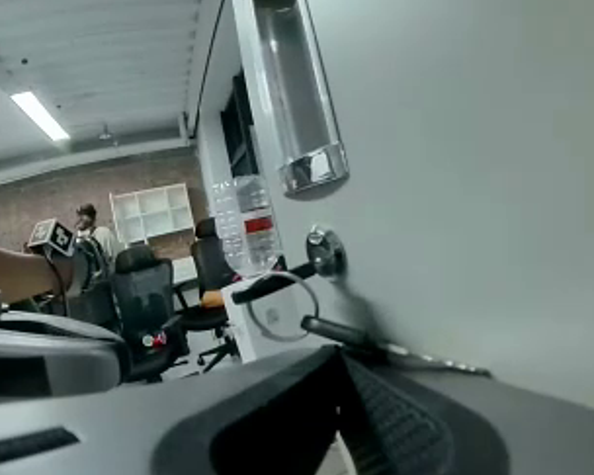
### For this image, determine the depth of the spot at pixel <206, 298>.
2.63 m

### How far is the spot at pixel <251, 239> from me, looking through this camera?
1.28 m

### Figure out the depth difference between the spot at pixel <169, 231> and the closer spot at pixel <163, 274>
2.17 m

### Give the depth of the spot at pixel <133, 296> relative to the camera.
2.13 m

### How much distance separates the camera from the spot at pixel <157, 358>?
1.88 m

